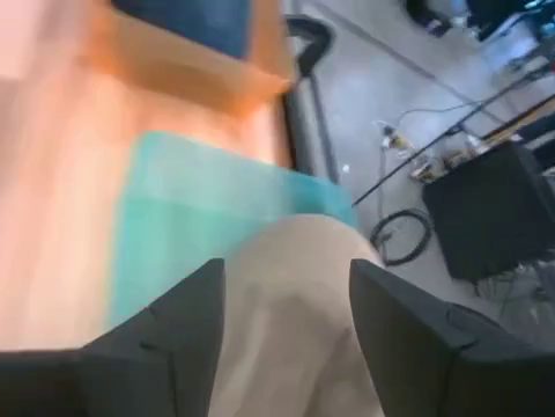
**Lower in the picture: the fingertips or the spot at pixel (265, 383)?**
The spot at pixel (265, 383)

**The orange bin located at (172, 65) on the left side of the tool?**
Yes

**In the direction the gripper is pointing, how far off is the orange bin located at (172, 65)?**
~244 mm

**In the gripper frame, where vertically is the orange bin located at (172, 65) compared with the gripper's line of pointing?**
59 mm up

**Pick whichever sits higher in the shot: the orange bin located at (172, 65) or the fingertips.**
The orange bin located at (172, 65)

